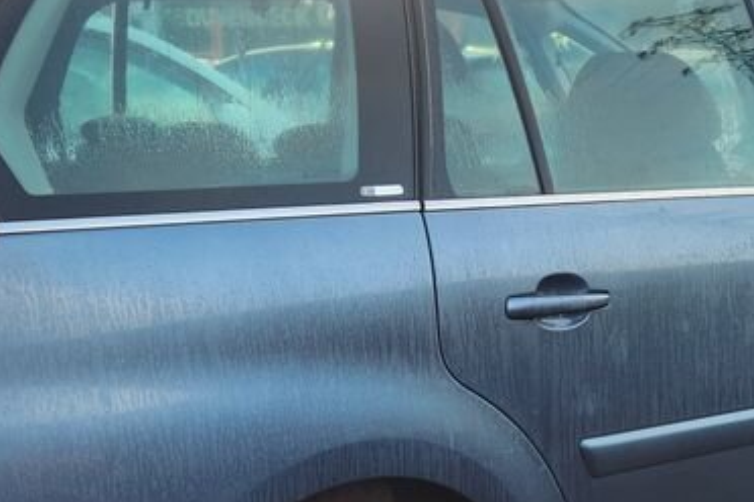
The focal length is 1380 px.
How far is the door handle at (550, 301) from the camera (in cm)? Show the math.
Edges: (505, 300), (610, 297)
Real span: about 17.8 cm
Apparent span = sqrt((610 - 505)^2 + (300 - 297)^2) = 105 px
Depth = focal length * real span / apparent span = 1380 * 17.8 / 105 = 233.9 cm
